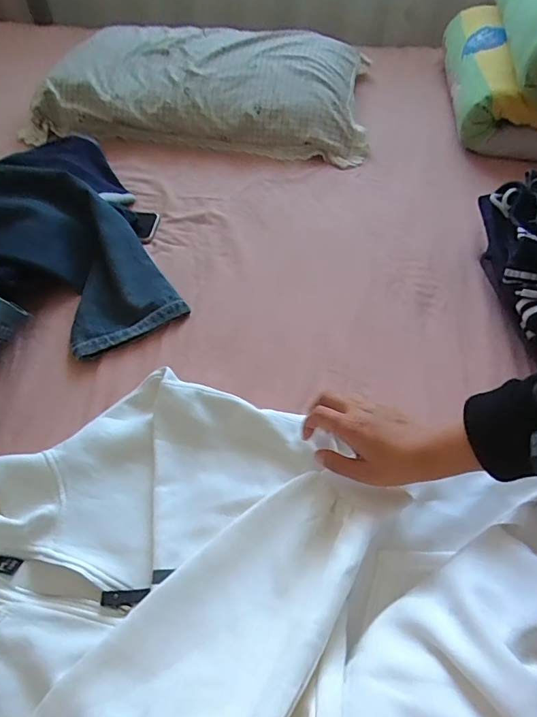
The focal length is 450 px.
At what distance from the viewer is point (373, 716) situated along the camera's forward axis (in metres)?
0.29

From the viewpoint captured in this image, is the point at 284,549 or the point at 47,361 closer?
the point at 284,549

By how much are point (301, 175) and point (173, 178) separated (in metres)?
0.26

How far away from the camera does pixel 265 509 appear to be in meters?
0.46

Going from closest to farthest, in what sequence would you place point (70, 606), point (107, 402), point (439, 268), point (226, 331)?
point (70, 606), point (107, 402), point (226, 331), point (439, 268)

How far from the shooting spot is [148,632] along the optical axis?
383 millimetres

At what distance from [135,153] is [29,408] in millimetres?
655

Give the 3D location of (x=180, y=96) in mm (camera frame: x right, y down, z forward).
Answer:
(-184, -550, 931)

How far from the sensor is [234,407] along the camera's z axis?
0.52m

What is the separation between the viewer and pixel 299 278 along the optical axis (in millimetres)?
723

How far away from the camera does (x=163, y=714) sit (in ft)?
1.07

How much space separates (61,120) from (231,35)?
1.413 ft

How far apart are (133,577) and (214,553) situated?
0.259 feet

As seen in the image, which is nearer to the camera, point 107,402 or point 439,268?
point 107,402

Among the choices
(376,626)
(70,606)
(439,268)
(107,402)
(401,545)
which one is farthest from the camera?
(439,268)

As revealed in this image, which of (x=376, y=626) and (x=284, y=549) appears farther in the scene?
(x=284, y=549)

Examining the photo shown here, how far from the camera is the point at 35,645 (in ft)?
1.25

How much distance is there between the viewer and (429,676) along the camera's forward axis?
0.30 metres

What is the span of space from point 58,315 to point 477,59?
1.03 meters

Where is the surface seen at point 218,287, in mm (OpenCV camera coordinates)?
(-78, -111, 689)

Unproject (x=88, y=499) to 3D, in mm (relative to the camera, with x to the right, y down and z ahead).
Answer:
(-189, 148, 466)

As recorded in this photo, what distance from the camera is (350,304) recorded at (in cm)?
68.6

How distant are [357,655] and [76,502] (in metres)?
0.30
